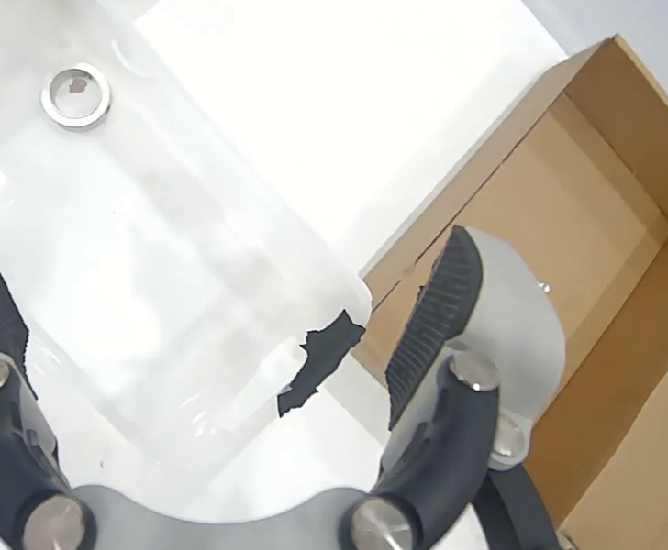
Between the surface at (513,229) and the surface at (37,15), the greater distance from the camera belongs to the surface at (513,229).
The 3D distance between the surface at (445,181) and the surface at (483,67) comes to 116 millimeters.
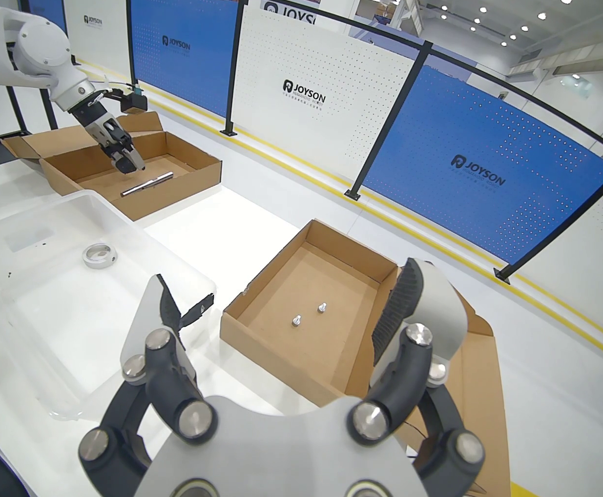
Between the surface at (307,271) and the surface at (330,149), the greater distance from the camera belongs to the surface at (330,149).
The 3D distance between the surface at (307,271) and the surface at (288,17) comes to 1994 millimeters.
